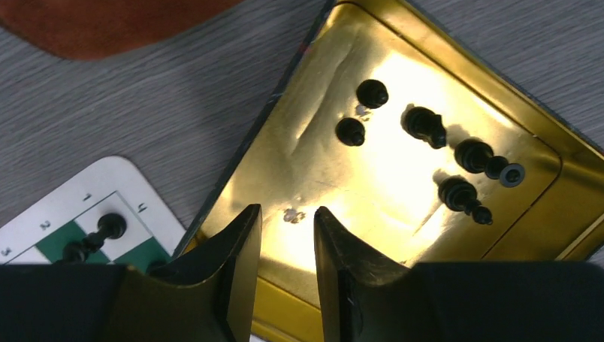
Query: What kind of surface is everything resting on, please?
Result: A grey wood-grain surface.
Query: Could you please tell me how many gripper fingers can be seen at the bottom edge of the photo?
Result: There are two gripper fingers visible.
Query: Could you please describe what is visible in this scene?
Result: A shiny gold-coloured tray or tin holds several black pieces that look like chess pieces. To the left is part of a green and white game board with more dark pieces on it, and a reddish-brown object is partly visible at the top left. Two dark gripper fingers reach in from the bottom of the photo.
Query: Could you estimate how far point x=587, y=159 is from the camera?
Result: The range from the camera to point x=587, y=159 is 6.6 inches.
